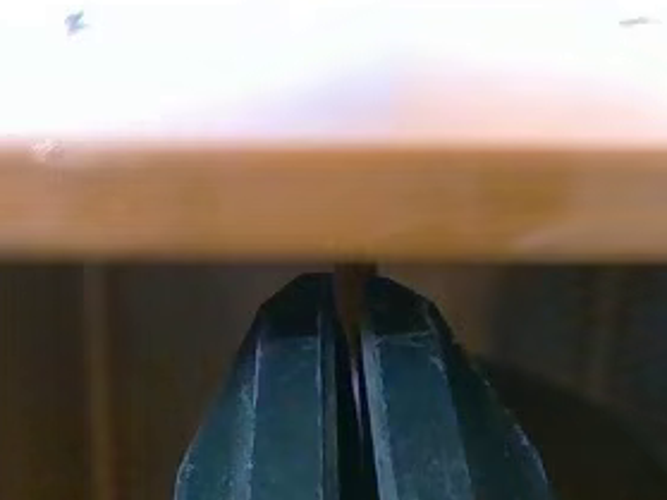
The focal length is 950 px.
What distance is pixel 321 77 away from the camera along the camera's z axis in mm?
107

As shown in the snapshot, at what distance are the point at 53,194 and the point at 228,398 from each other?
2.5 cm

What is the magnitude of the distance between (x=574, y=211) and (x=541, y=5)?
0.070 metres

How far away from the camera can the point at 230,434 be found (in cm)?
7.9

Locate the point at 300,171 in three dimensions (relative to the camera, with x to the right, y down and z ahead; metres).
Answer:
(-0.003, -0.007, 0.087)

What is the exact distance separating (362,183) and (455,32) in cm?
4.8

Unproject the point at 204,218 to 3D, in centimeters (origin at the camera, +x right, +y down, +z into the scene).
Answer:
(-1.2, -0.3, 9.1)

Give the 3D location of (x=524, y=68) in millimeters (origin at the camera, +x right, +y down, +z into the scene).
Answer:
(23, -22, 116)

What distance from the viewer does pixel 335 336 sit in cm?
9.5

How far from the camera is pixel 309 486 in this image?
0.074 meters

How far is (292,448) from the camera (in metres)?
0.077

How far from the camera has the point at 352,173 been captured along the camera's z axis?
8.8 cm

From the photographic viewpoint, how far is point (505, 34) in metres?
0.128

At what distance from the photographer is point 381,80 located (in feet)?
0.354

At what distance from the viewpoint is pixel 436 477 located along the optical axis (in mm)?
75

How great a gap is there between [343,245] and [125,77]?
0.035 metres
